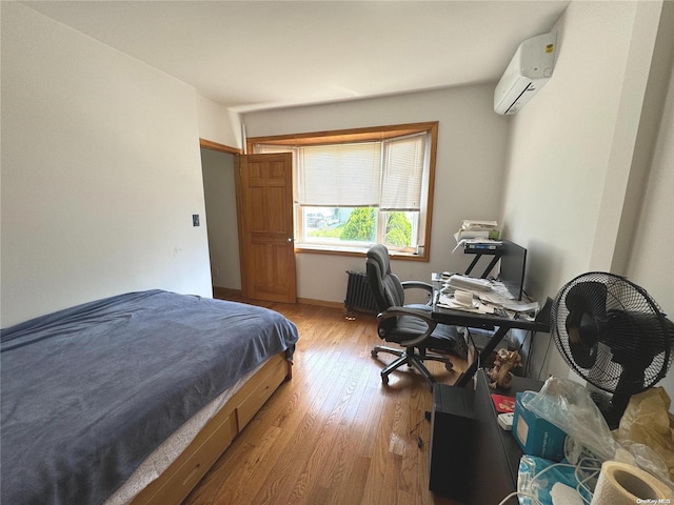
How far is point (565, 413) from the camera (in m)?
0.71
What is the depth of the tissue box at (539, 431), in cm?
70.8
